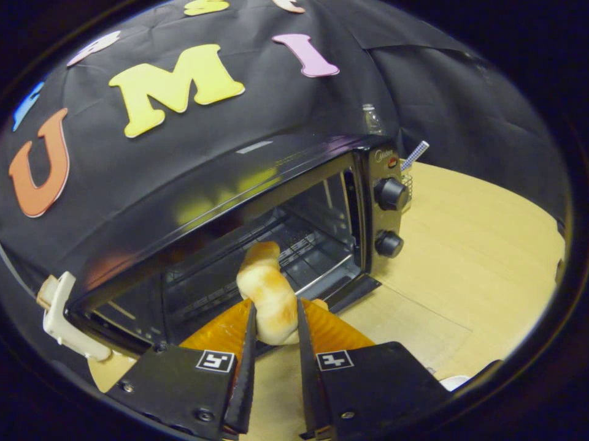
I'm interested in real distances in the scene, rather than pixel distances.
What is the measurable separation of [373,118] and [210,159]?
434 mm

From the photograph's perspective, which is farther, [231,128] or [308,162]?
[231,128]

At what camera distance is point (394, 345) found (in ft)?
0.212

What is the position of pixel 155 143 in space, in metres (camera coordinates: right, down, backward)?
(-0.336, -0.223, -0.360)

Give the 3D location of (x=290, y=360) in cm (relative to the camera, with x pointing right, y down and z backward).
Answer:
(0.1, 18.2, -17.2)

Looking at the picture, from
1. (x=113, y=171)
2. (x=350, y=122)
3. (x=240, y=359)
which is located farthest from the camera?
(x=350, y=122)

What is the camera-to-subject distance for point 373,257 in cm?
21.7

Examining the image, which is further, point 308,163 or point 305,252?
point 305,252

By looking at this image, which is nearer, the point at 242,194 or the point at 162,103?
the point at 242,194

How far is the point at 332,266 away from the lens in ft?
0.758

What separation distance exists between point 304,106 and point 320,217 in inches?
19.15

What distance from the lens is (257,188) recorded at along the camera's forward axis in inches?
4.85

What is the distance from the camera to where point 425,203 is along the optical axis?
1.160 ft

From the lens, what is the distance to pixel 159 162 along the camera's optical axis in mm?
381

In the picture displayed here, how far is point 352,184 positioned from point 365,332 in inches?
7.40

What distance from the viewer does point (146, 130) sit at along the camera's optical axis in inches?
13.19

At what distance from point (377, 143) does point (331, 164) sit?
0.056 metres

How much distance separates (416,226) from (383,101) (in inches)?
29.95

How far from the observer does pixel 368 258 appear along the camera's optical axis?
217 millimetres

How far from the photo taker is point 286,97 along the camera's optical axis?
0.485 metres

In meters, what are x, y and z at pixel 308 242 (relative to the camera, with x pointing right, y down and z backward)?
(0.020, 0.035, -0.275)

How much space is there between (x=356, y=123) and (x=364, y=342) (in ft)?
2.528

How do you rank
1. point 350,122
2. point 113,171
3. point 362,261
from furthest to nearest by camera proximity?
point 350,122
point 113,171
point 362,261
